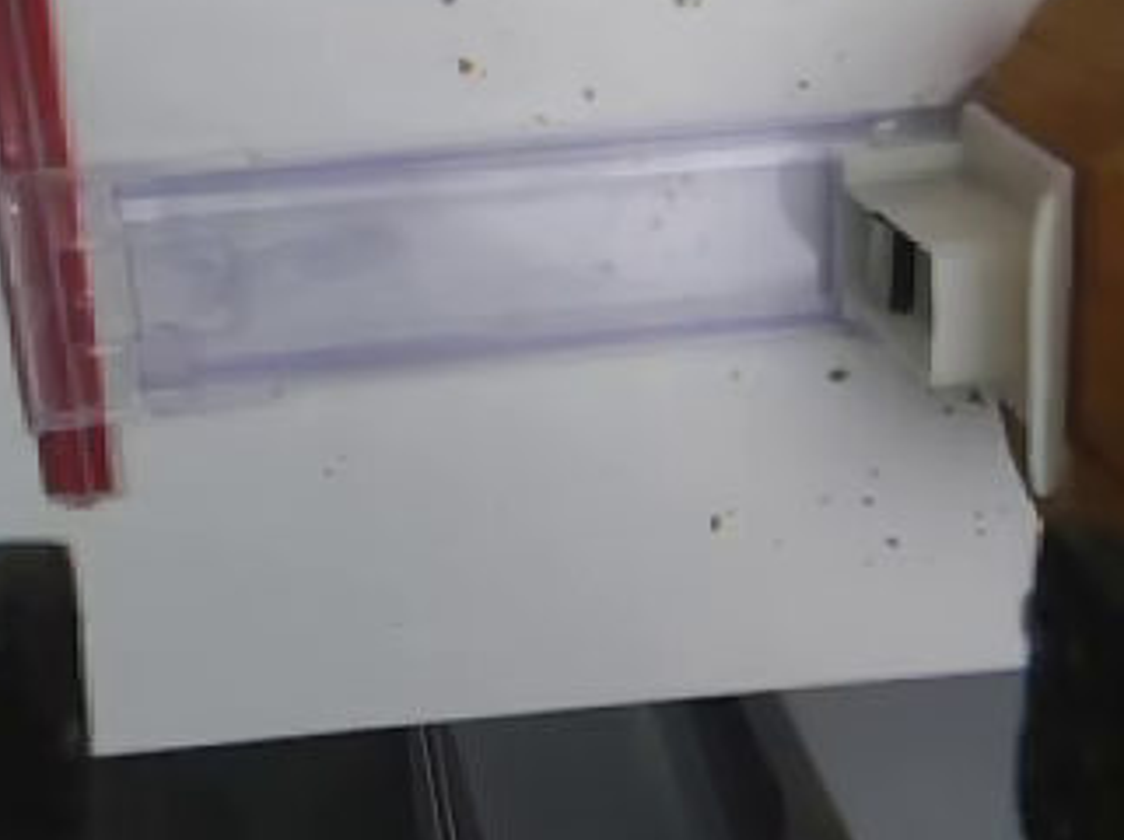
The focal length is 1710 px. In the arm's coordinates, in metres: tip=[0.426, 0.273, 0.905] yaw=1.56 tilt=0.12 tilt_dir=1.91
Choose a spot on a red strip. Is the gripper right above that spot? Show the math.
Red strip: at (33, 89)
Spot straight below the gripper: (436, 149)
Offset right in the picture ≈ -0.056 m
Offset up in the picture ≈ 0.011 m
Picture right, in the arm's axes = (cos(yaw), sin(yaw)) = (cos(1.56), sin(1.56)) = (0.011, 1.000)
Picture up, in the arm's axes = (-sin(yaw), cos(yaw)) = (-1.000, 0.011)
Move = offset right × picture right + offset up × picture up = -0.056 × (0.011, 1.000) + 0.011 × (-1.000, 0.011) = (-0.012, -0.056) m
Goal = tip + move = (0.426, 0.273) + (-0.012, -0.056) = (0.414, 0.217) m
Distance to move = √((-0.012)² + (-0.056)²) = 0.057 m
Lined up (within 0.02 m)? 0.057 ≥ 0.02, so no
